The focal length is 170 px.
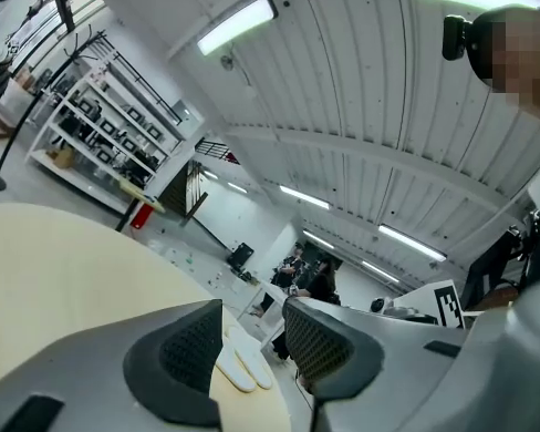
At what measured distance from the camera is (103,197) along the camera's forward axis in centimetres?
200.5

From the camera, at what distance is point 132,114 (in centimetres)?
190.7

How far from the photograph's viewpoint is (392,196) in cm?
242.7

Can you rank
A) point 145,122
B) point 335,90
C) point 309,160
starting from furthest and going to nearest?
1. point 309,160
2. point 145,122
3. point 335,90

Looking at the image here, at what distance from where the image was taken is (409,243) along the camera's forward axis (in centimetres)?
235.5

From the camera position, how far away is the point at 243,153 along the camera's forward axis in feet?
14.025

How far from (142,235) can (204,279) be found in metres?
1.391

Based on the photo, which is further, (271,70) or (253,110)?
(253,110)

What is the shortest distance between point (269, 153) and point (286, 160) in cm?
46.3

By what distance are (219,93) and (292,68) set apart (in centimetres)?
174.8

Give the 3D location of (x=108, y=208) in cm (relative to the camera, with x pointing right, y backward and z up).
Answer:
(-281.7, -220.2, 14.2)

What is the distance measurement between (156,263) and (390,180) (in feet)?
9.312

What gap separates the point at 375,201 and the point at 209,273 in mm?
3592

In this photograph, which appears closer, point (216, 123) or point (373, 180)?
point (373, 180)

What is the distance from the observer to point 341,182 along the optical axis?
303.1 centimetres

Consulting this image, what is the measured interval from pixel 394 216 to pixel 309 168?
1.872 m

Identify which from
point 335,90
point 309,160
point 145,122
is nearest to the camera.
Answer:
point 335,90

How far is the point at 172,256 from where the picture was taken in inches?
105.27

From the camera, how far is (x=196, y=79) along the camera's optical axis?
258.0cm

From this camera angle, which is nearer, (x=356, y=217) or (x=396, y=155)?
(x=396, y=155)

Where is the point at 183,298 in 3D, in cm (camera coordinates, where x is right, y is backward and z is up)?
(-35.5, -59.7, -34.4)

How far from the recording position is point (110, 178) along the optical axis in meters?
2.725

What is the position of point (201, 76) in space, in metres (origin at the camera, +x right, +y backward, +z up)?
(-1.215, -2.464, 2.624)
